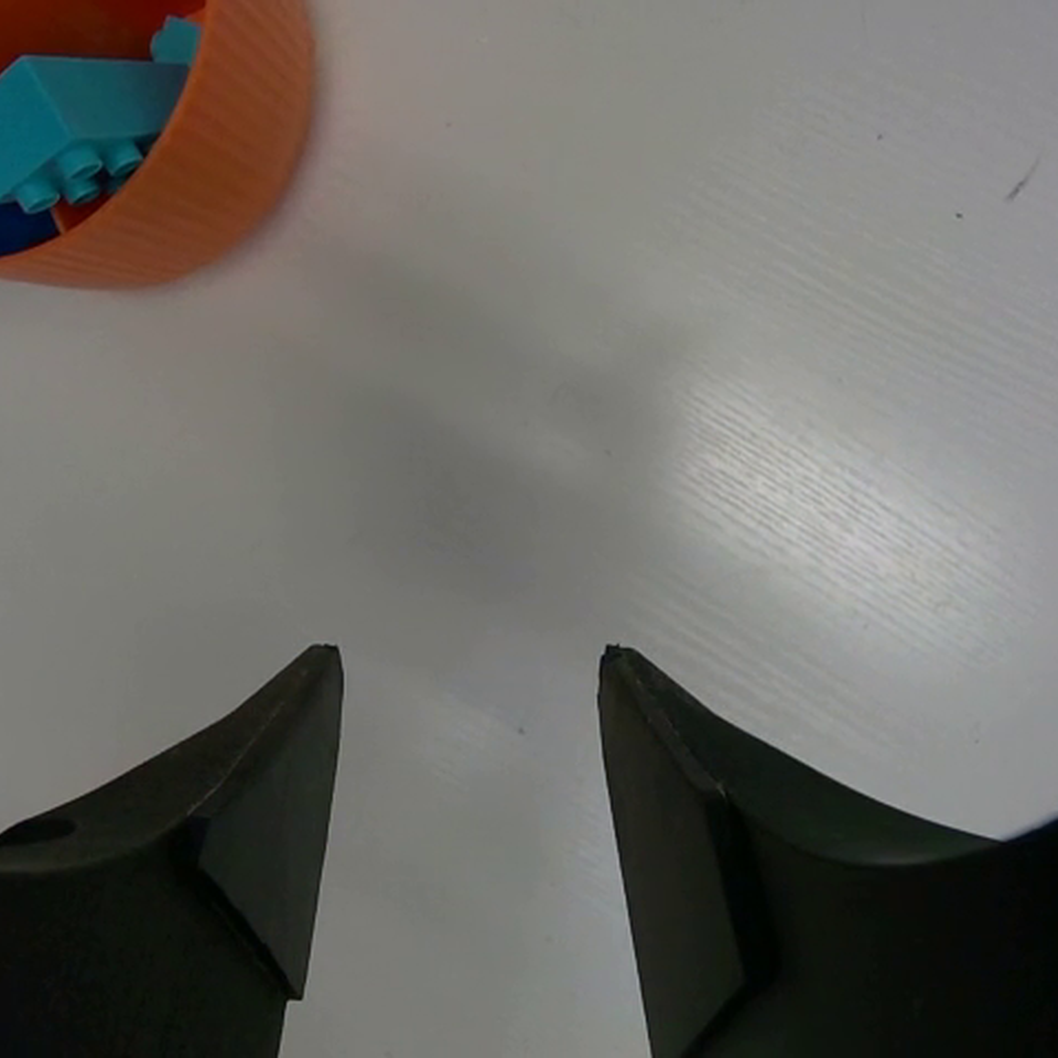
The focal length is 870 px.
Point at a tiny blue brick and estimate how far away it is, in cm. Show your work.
Position in the image: (56, 122)
Edge pixels: (61, 196), (68, 57)
Span in the image = sqrt((68 - 61)**2 + (196 - 57)**2) = 139 px
Real span ~ 3.2 cm
Depth = focal length * real span / span in the image = 870 * 3.2 / 139 = 20.0 cm
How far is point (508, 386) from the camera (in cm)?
30.6
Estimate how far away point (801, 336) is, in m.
0.29
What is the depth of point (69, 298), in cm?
32.7
